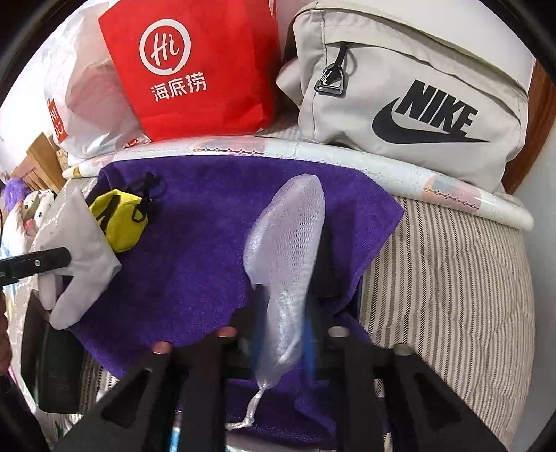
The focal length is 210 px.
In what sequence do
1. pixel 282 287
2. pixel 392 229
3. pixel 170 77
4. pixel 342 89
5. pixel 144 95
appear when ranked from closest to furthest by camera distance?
pixel 282 287
pixel 392 229
pixel 342 89
pixel 170 77
pixel 144 95

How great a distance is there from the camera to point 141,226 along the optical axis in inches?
7.49

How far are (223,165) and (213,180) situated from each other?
0.02 meters

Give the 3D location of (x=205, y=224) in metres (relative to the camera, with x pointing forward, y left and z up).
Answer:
(0.195, 0.074, 0.011)

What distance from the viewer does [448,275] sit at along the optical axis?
156 mm

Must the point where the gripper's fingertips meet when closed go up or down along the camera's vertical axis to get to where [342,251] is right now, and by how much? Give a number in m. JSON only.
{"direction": "up", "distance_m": 0.025}

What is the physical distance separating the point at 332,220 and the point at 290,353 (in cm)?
11.2

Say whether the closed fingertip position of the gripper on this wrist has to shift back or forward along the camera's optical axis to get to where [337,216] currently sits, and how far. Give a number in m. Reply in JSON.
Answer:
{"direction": "forward", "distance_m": 0.042}

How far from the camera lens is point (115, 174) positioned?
221mm

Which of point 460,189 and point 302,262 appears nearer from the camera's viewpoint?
point 302,262

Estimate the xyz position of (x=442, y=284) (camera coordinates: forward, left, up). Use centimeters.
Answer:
(15.3, -14.6, -4.4)

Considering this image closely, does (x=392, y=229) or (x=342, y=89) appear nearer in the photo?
(x=392, y=229)

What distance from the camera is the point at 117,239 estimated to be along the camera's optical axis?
16.9 cm

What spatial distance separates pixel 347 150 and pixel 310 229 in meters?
0.12

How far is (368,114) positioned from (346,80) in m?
0.04

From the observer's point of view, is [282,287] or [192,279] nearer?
[282,287]

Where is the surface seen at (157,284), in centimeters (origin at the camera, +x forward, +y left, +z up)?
(16.5, 11.2, -4.3)

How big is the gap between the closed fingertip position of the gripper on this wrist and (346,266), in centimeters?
4.8

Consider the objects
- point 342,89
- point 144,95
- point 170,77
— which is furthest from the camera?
point 144,95

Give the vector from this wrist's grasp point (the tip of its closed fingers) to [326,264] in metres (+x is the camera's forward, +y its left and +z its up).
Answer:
(0.026, -0.031, 0.016)

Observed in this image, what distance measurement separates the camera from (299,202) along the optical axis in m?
0.13

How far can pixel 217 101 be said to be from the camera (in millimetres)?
225

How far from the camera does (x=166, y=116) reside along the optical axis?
0.25 m

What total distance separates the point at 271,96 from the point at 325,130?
0.10 m

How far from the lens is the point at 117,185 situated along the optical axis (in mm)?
226

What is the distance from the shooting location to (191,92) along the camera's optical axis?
0.702 feet

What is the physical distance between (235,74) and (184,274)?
22.4 cm
